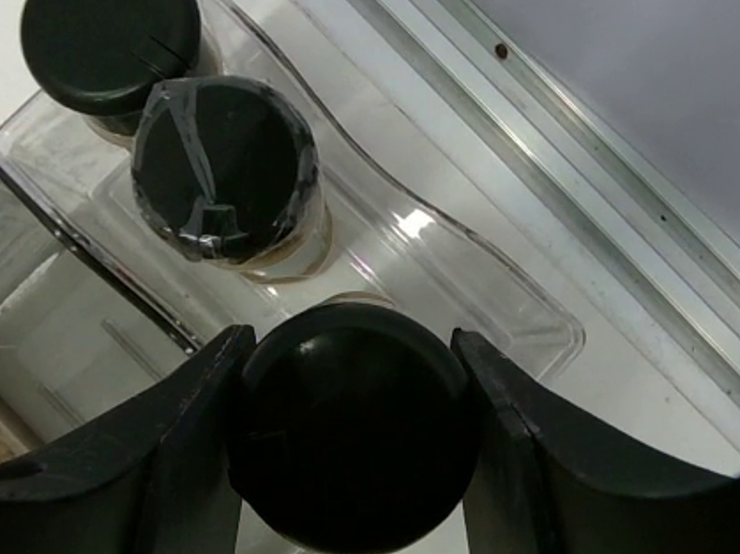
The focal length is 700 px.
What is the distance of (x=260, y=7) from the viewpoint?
0.265 meters

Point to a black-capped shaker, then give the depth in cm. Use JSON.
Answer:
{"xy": [354, 434], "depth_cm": 10.9}

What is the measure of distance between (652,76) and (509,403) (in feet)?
0.643

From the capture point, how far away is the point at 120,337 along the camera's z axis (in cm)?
25.0

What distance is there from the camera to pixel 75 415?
0.809ft

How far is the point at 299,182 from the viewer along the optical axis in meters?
0.147

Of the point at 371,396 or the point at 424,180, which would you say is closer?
the point at 371,396

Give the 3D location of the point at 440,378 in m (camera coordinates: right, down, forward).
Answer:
(0.011, 0.016, 0.111)

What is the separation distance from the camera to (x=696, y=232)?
29.5 centimetres

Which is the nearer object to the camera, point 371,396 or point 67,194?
point 371,396

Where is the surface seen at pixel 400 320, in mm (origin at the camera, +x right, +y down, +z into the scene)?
(5, 7, 116)

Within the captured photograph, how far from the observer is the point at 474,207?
26.0 cm

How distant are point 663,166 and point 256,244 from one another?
210mm

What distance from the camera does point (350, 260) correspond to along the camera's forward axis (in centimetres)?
25.4

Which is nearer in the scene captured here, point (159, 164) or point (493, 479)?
point (493, 479)

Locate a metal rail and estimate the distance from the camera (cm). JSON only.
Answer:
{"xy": [587, 163], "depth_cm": 29.9}

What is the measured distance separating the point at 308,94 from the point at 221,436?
7.06 inches

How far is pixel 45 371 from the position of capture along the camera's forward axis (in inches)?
9.75

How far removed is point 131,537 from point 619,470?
0.050 meters

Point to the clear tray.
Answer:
[498,311]
